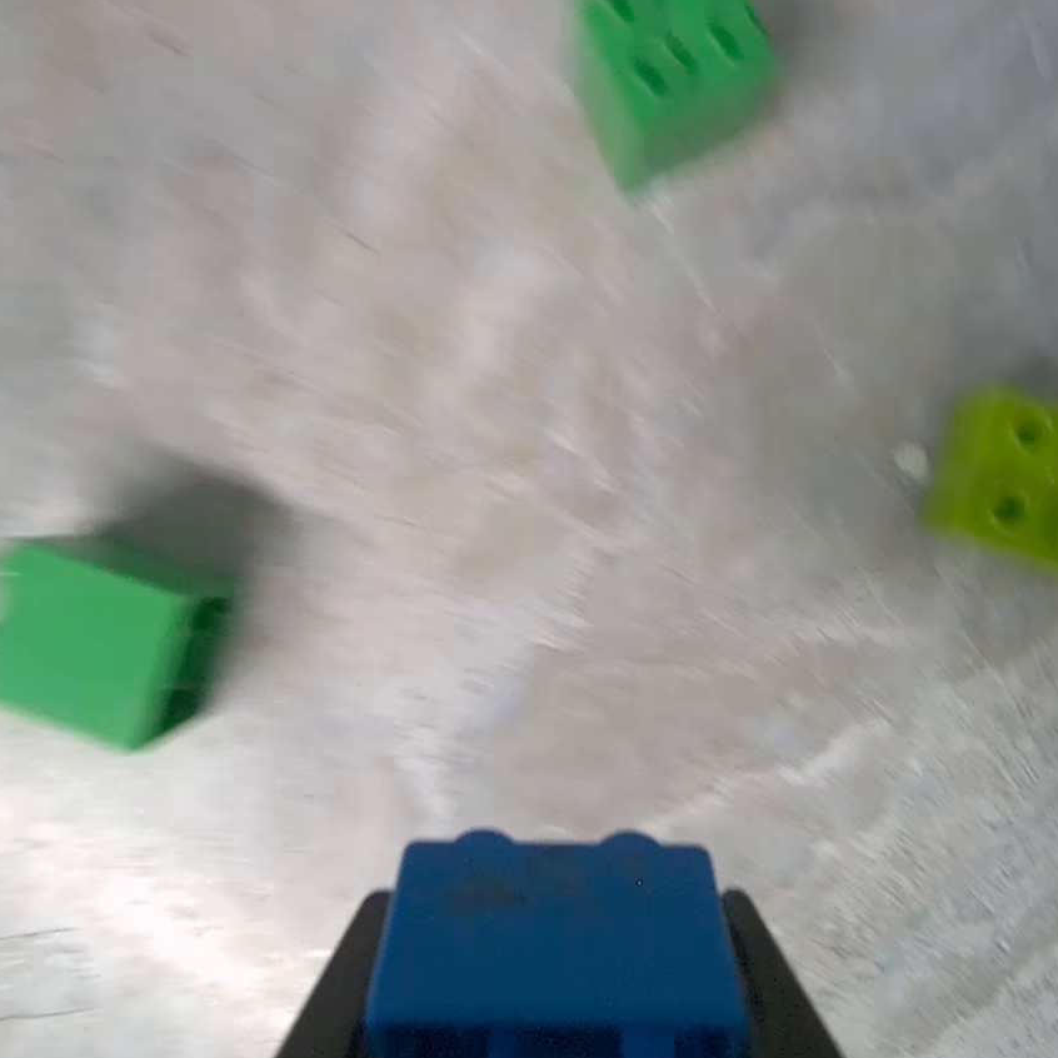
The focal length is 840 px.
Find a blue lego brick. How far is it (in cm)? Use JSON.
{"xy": [518, 979], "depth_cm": 6.8}
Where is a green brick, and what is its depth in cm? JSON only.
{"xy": [1034, 469], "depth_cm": 18.1}
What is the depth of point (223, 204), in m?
0.209
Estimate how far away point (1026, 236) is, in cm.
20.5
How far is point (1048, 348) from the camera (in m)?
0.203
